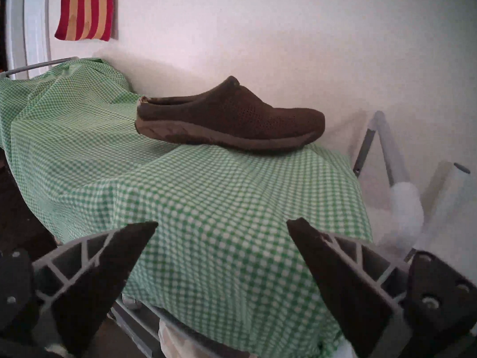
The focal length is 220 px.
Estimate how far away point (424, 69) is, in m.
0.258
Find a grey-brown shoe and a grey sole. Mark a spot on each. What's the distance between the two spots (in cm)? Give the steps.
Grey-brown shoe: pixel (226, 116), depth ≈ 26.4 cm
Grey sole: pixel (175, 131), depth ≈ 27.4 cm
Offset across the image ≈ 6.7 cm
Depth offset = 27.4 − 26.4 = 1.0 cm
Straight-line distance = √(offset across the image² + depth offset²) = √(6.7² + 1.0²) = 6.8 cm
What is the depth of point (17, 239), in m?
1.002
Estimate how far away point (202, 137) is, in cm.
27.3
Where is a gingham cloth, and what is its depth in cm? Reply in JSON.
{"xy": [222, 263], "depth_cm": 13.6}
